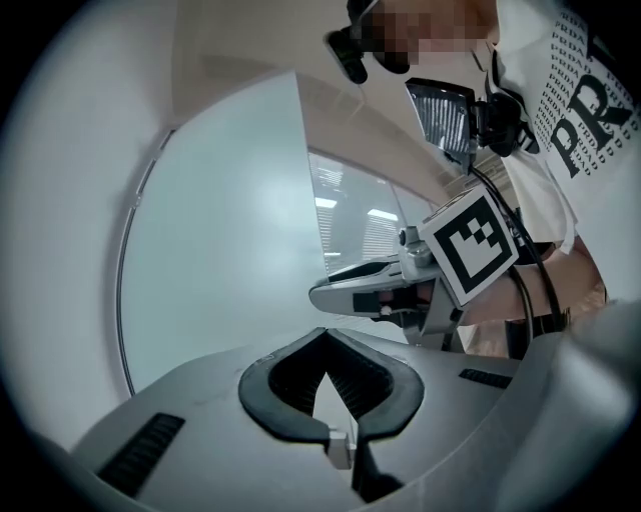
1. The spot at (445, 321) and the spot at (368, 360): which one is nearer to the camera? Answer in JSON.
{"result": "spot at (368, 360)"}
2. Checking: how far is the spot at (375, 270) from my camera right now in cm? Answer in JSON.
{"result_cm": 17.0}
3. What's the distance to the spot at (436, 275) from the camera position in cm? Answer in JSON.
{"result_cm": 10.3}
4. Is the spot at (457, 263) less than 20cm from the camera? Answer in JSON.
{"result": true}
